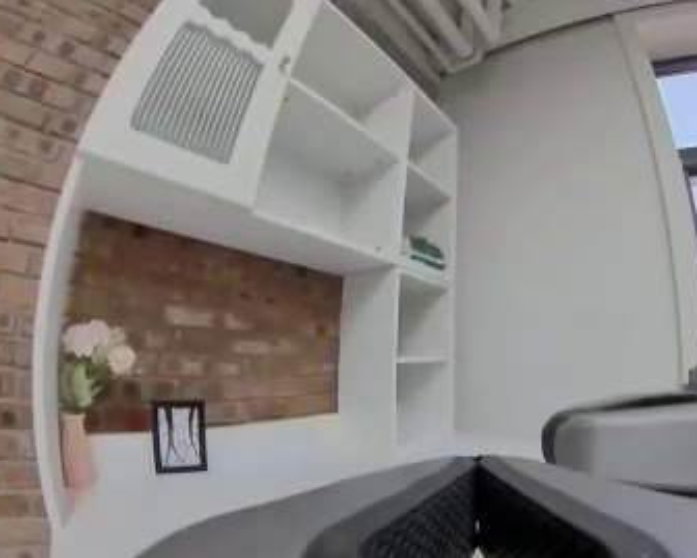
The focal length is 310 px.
Tell me how far into the scene the surface at x=206, y=196 sits, measured from the camera.
The camera sees the surface at x=206, y=196 at a depth of 0.580 metres.
At which pixel can you see the white shelving, and how far away, in metres? Write "not visible" for anything that's not in the picture.
x=330, y=162, 1.035 metres
